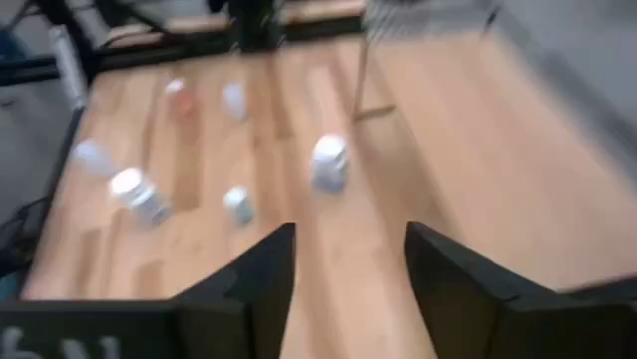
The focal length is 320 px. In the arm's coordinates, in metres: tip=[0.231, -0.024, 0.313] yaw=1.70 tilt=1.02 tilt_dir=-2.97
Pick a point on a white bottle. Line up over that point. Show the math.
White bottle: pixel (131, 185)
Where the gripper would land: below the image
Gap right in the image ≈ -0.280 m
Gap up in the image ≈ 0.203 m
Image right, in the arm's axes = (cos(yaw), sin(yaw)) = (cos(1.70), sin(1.70)) = (-0.129, 0.992)
Image up, in the arm's axes = (-sin(yaw), cos(yaw)) = (-0.992, -0.129)
Move = gap right * image right + gap up * image up = -0.280 * (-0.129, 0.992) + 0.203 * (-0.992, -0.129) = (-0.165, -0.304) m
Goal = tip + move = (0.231, -0.024) + (-0.165, -0.304) = (0.066, -0.328) m
Distance to move = sqrt((-0.165)^2 + (-0.304)^2) = 0.346 m
Already lined up (within 0.02 m)? 0.346 >= 0.02, so no
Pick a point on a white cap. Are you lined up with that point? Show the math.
White cap: pixel (328, 154)
Where the gripper would land: below the image
Gap right in the image ≈ -0.019 m
Gap up in the image ≈ 0.252 m
Image right, in the arm's axes = (cos(yaw), sin(yaw)) = (cos(1.70), sin(1.70)) = (-0.129, 0.992)
Image up, in the arm's axes = (-sin(yaw), cos(yaw)) = (-0.992, -0.129)
Move = gap right * image right + gap up * image up = -0.019 * (-0.129, 0.992) + 0.252 * (-0.992, -0.129) = (-0.248, -0.051) m
Goal = tip + move = (0.231, -0.024) + (-0.248, -0.051) = (-0.017, -0.075) m
Distance to move = sqrt((-0.248)^2 + (-0.051)^2) = 0.253 m
Lined up (within 0.02 m)? 0.253 >= 0.02, so no
